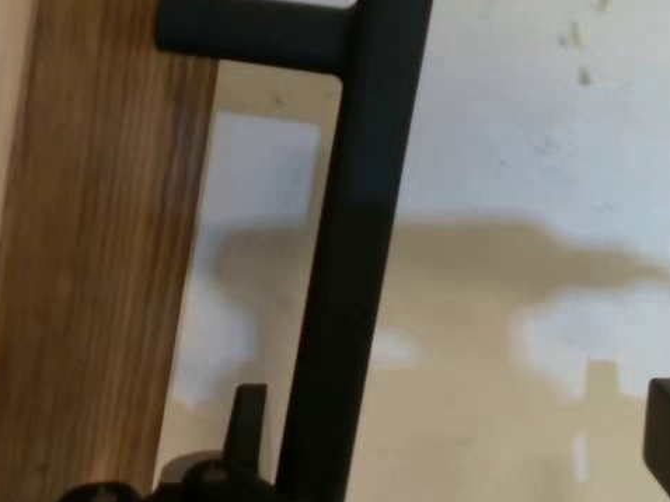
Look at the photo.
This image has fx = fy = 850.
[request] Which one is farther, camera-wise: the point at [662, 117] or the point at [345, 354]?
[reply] Looks like the point at [662, 117].
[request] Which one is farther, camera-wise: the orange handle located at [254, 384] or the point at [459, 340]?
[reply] I can't see the orange handle here.
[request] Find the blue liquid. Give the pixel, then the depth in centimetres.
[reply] I don't see the blue liquid anywhere in the frame.
